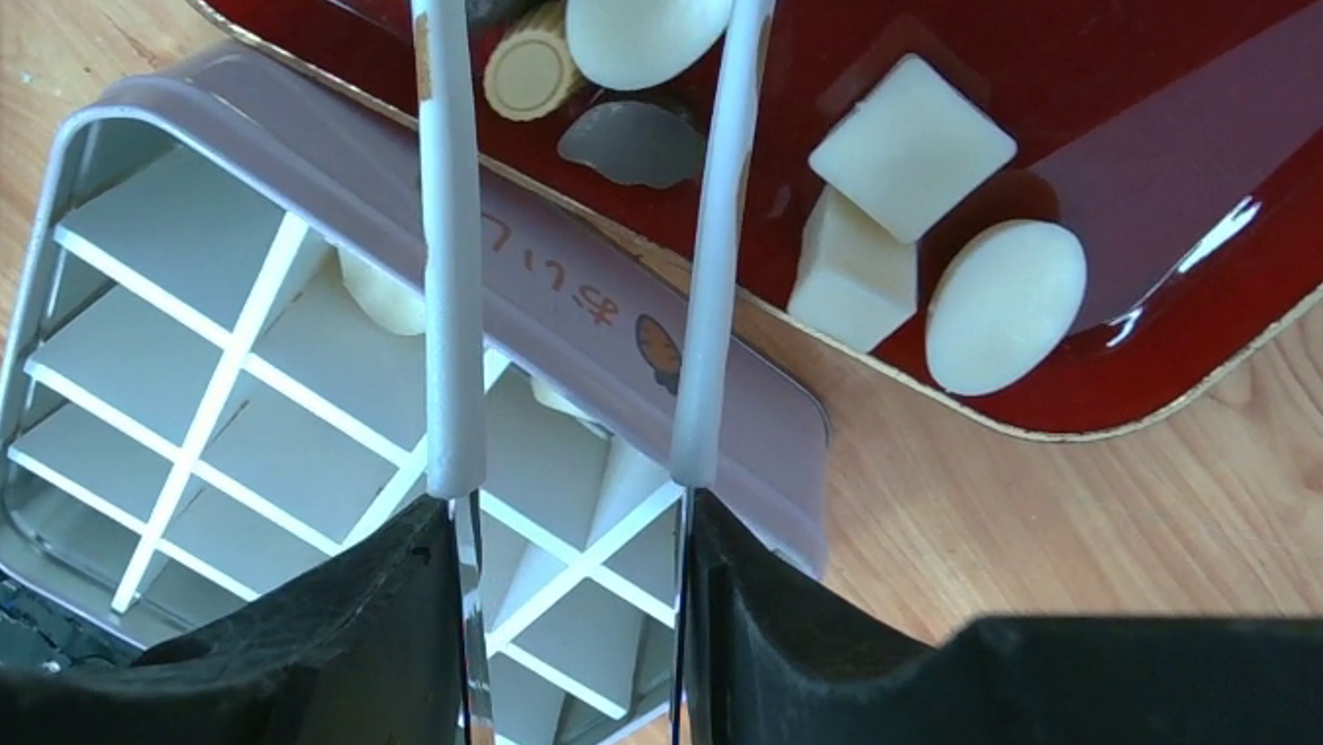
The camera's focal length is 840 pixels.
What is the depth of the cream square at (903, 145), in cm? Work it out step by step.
Physical size ≈ 2.7 cm
Edge pixels: (860, 102), (959, 200)
Size in pixels = sqrt((959 - 860)^2 + (200 - 102)^2) = 139 px
Distance from the camera = focal length * physical size / size in pixels = 840 * 2.7 / 139 = 16.3 cm
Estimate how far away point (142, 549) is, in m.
0.235
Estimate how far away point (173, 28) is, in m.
0.196
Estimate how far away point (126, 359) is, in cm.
21.2
